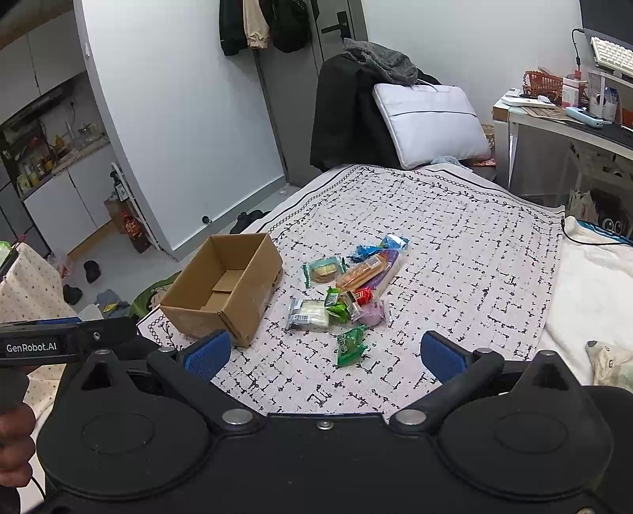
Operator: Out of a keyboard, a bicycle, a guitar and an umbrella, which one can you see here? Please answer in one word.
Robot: Keyboard
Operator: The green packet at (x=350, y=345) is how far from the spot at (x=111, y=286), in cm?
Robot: 175.0
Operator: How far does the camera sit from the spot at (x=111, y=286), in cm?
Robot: 149.2
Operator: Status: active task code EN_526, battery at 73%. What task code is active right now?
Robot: EN_526
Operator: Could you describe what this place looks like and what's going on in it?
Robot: This is a small living space with a bed covered by a white sheet with a dark pattern, and an open cardboard box sits on it beside a pile of colourful packets. A desk with a keyboard stands on the right, and a kitchen area with white cabinets is visible on the left. Black gripper parts with blue pads fill the bottom of the view.
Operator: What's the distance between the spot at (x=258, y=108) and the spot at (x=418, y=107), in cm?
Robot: 118.4
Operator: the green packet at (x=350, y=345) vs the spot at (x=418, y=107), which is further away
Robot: spot at (x=418, y=107)
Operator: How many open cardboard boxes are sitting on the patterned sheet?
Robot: Just one
